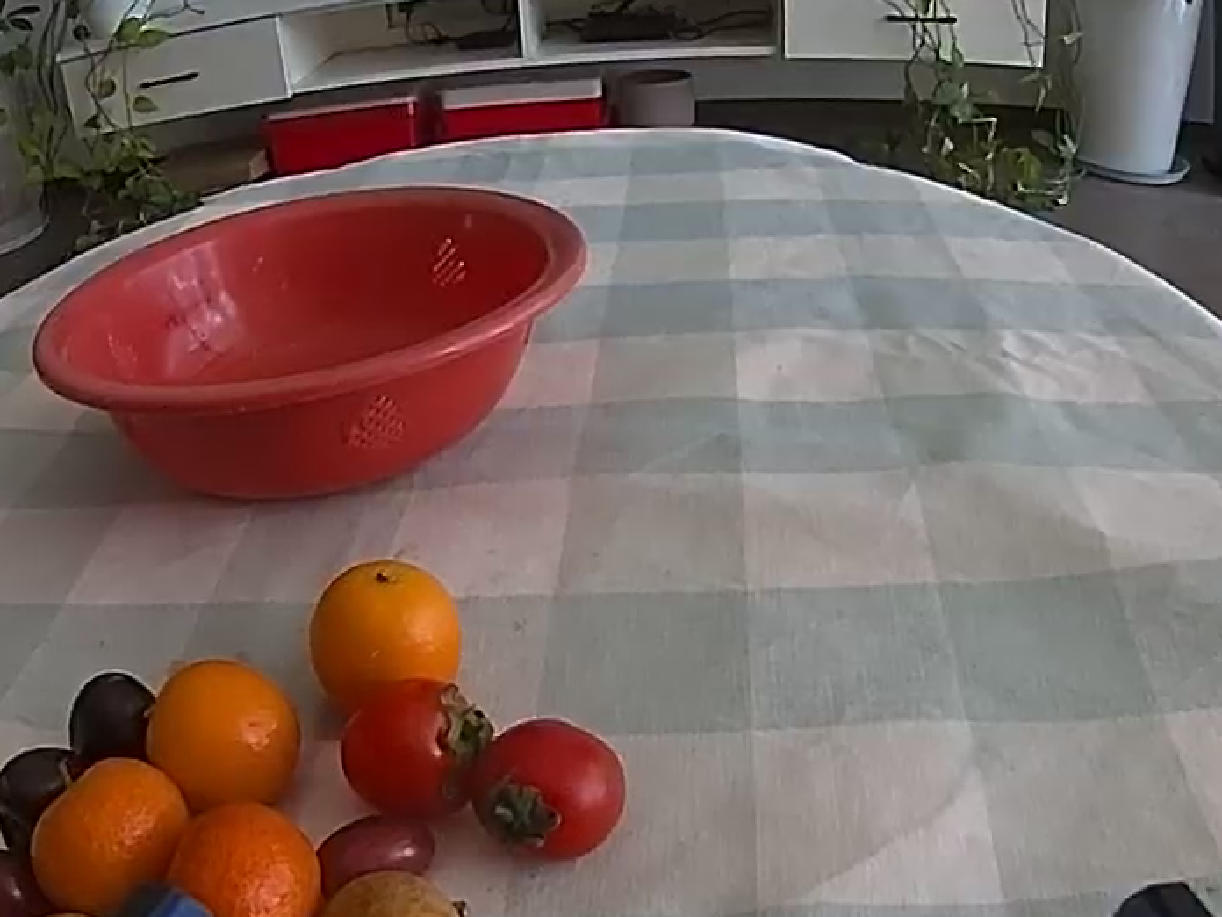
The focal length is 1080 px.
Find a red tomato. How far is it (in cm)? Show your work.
Position in the image: (552, 780)
Opposite edges: (483, 756), (617, 823)
Apparent size = √((617 - 483)² + (823 - 756)²) = 150 px
Actual size ≈ 3.1 cm
Depth = focal length · actual size / apparent size = 1080 · 3.1 / 150 = 22.3 cm
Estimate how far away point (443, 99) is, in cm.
210.2
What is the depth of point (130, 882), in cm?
19.9
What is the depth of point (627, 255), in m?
0.495
